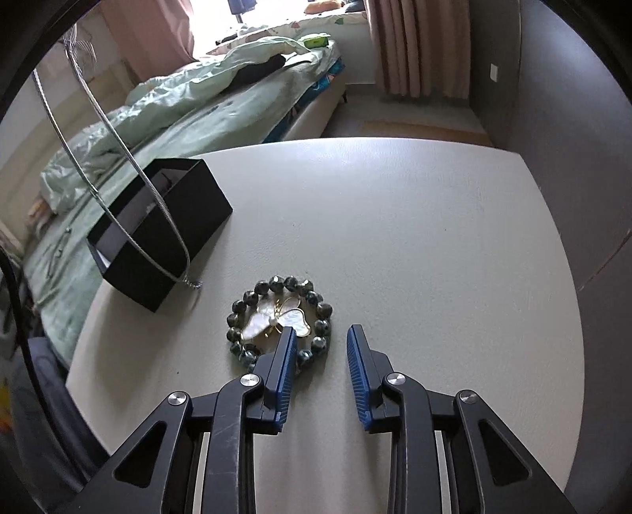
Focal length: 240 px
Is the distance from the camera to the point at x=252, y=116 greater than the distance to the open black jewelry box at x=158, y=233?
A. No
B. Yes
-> B
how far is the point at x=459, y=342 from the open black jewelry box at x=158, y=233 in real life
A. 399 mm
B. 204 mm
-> B
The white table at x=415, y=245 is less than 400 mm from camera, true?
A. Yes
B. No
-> A
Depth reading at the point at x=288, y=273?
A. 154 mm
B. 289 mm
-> A
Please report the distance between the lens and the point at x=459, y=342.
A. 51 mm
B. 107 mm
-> B
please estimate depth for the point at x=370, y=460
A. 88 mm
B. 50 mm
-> A
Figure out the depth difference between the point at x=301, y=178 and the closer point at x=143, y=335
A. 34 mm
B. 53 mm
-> B
